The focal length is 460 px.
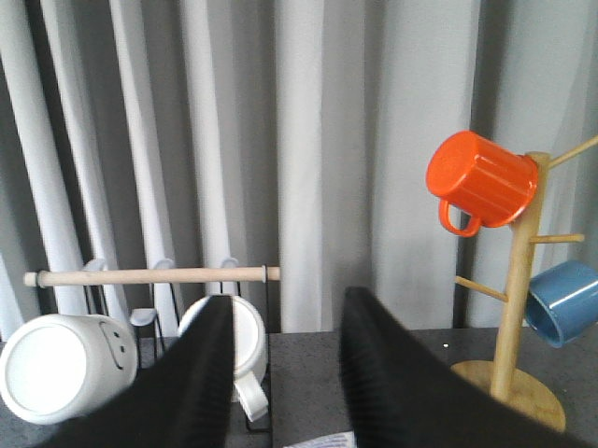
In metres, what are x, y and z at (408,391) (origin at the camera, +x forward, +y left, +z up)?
(0.071, -0.017, -0.029)

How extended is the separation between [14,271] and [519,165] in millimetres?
605

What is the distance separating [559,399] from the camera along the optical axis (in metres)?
0.532

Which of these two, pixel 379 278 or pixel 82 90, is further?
pixel 379 278

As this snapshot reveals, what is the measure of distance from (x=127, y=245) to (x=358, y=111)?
352 mm

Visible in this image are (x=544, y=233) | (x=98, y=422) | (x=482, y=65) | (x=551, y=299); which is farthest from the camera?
(x=544, y=233)

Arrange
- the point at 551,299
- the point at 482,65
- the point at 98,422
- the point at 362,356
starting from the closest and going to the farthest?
the point at 98,422 → the point at 362,356 → the point at 551,299 → the point at 482,65

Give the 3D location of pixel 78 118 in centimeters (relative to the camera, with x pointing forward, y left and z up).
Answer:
(52.7, 25.1, 9.7)

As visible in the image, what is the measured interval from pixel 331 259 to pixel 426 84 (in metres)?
0.260

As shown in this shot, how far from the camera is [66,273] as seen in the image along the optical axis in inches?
17.56

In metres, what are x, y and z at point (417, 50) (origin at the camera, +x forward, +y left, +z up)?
(0.532, -0.136, 0.176)

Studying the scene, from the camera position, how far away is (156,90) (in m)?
0.554

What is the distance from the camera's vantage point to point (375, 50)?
555 millimetres

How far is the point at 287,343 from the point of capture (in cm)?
64.1

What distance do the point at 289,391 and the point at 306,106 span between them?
0.338 meters

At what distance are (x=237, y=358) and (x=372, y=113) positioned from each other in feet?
1.146

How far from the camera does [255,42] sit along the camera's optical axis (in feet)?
1.826

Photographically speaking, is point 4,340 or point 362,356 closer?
point 362,356

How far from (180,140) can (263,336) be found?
0.955 feet

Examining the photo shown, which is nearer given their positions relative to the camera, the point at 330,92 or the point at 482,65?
the point at 330,92

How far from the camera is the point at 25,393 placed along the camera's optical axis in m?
0.373

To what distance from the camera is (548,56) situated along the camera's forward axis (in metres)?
0.536

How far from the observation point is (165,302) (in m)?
0.609
